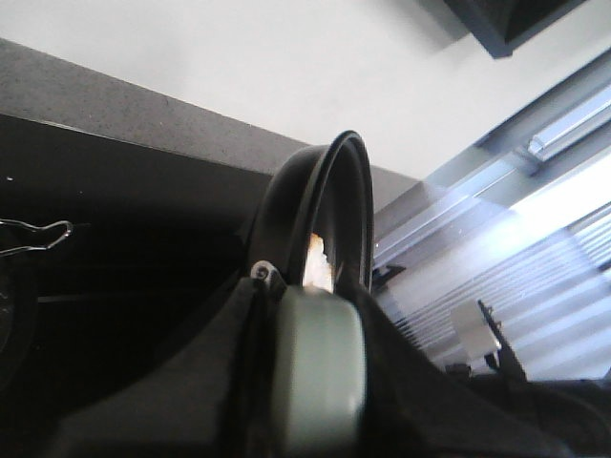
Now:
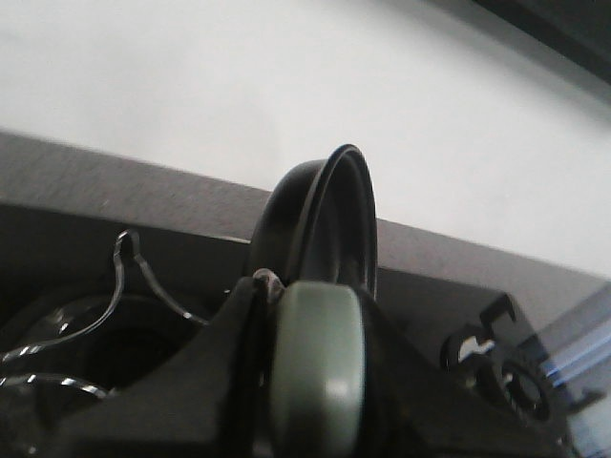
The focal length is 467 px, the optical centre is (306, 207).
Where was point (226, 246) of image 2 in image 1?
[9, 130]
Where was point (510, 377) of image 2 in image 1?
hidden
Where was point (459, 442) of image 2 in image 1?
on the gripper
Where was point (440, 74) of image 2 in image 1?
out of view
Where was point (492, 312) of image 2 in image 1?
hidden
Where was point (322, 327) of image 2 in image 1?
moved
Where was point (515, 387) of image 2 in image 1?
hidden
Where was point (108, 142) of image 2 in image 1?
out of view
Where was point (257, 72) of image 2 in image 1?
out of view
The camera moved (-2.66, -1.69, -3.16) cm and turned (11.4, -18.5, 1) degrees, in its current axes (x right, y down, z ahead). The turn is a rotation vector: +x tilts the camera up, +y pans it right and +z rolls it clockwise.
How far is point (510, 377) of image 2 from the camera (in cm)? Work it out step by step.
Match in image 1: hidden, so can't triangulate
Depth by eye ≈ 54.1 cm
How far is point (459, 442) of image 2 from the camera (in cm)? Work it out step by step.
Match in image 1: it moves with the camera, so can't triangulate
Depth by eye ≈ 6.0 cm
